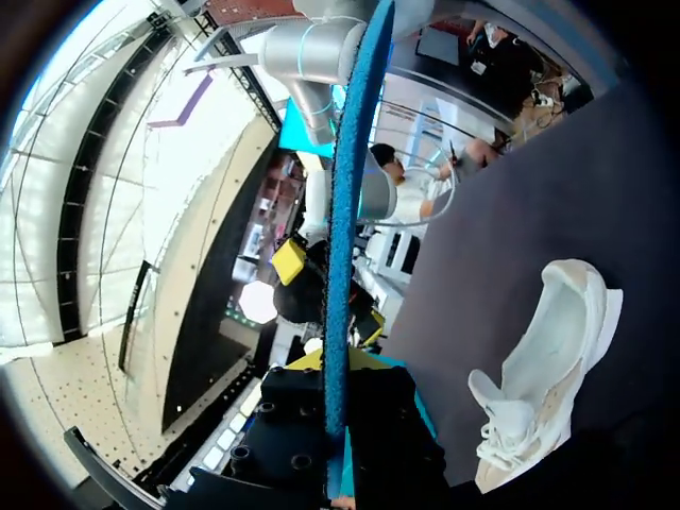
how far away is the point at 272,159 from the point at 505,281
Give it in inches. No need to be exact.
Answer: 272 in or so.
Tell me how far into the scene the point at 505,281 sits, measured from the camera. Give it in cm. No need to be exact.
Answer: I'd say 34 cm.
